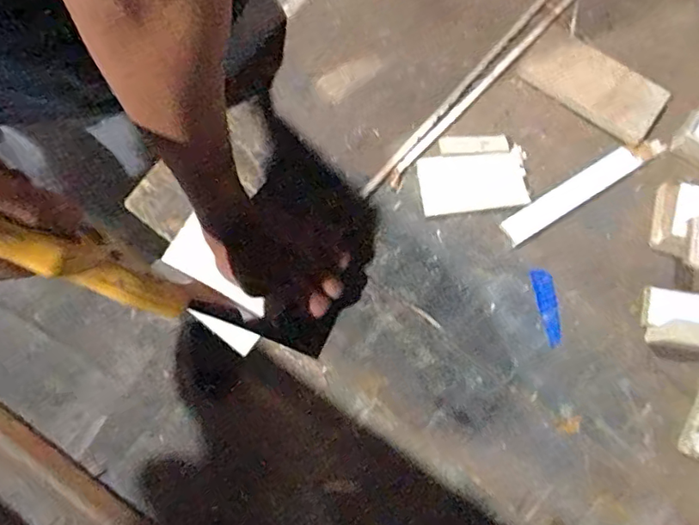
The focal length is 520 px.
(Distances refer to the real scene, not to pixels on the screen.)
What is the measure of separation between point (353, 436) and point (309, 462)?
121mm

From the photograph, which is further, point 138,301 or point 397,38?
point 397,38

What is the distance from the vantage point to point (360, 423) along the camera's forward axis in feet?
4.11

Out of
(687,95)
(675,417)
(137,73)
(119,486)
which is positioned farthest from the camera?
(119,486)

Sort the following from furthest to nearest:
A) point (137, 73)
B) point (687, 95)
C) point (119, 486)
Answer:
point (119, 486), point (687, 95), point (137, 73)

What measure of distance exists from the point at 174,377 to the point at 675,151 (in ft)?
3.79

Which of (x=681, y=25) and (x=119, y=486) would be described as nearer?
(x=681, y=25)

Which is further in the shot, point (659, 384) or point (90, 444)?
point (90, 444)

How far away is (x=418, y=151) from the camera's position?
554mm

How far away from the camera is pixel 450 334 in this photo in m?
0.51

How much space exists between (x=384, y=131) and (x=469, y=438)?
327mm

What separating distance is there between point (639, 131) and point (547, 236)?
0.15 metres

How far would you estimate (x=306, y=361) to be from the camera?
1267 mm

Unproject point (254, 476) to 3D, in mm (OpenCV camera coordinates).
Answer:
(-222, 505, 1241)

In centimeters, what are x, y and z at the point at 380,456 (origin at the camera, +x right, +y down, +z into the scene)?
(7.6, 46.6, 124.1)

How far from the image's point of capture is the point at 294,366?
4.190ft

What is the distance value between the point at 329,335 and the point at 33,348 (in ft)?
3.61

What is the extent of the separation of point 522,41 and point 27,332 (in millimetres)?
1297

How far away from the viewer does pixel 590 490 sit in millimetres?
472

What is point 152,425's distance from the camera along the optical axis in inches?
49.57

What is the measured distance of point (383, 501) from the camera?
122.1 cm

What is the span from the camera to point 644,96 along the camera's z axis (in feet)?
1.77

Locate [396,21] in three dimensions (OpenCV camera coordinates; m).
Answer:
(0.055, -0.277, 0.593)
